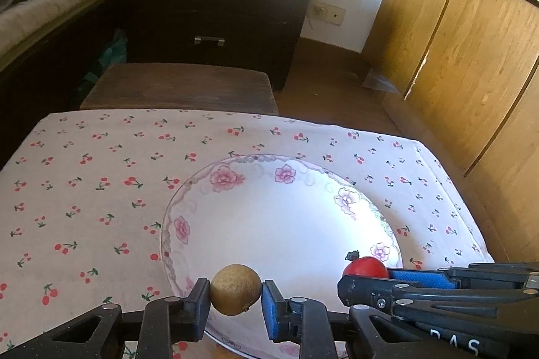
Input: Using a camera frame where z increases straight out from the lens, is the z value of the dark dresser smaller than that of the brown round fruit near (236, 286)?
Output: No
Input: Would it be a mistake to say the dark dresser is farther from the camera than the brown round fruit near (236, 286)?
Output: No
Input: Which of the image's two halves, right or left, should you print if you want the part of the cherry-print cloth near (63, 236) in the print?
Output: Left
